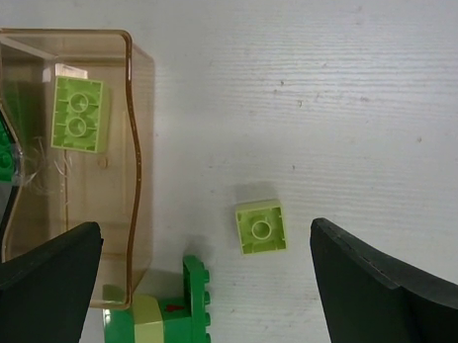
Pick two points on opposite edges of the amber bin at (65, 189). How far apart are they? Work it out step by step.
Physical span ≈ 8.7 cm
Opposite edges: (16, 168), (150, 170)
Span in pixels = √((150 - 16)² + (170 - 168)²) = 134 px
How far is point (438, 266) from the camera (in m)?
0.276
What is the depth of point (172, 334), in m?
0.260
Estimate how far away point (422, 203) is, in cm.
27.1
